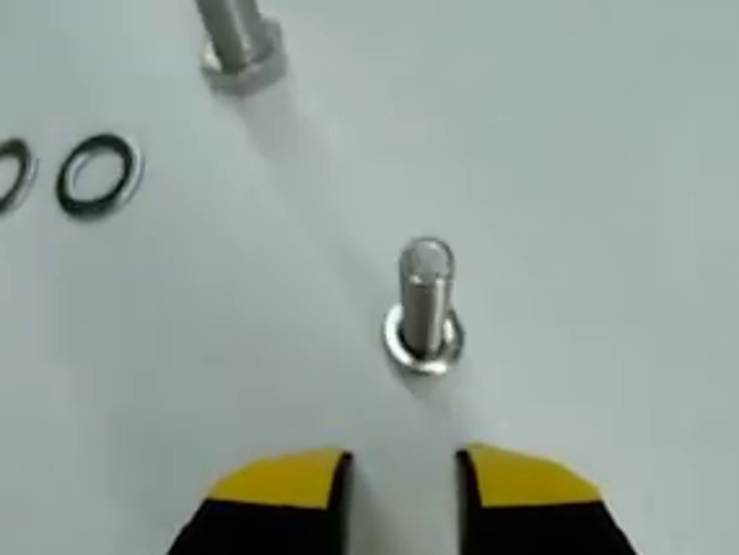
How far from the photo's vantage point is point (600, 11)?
19.0cm

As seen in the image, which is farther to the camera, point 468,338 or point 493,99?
point 493,99

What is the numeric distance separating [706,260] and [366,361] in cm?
10.8

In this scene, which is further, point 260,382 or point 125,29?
point 125,29

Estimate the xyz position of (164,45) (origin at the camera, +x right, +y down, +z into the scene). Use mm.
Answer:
(-85, -93, 200)

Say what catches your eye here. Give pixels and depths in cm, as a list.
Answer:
- small bolt (429, 296): 9.8 cm

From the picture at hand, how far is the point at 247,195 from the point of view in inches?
6.64

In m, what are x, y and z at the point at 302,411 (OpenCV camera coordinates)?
(-0.018, 0.036, 0.142)

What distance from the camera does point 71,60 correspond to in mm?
203

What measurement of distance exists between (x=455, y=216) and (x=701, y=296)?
8.0cm

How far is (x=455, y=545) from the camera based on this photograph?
0.126 meters

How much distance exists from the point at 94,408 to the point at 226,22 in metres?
0.127

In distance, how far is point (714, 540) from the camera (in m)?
0.117

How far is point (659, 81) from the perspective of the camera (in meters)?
0.175

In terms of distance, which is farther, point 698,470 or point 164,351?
point 164,351

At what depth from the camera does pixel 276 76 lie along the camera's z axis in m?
0.184

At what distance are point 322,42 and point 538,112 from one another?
84mm

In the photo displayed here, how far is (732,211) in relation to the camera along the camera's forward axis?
6.02 inches
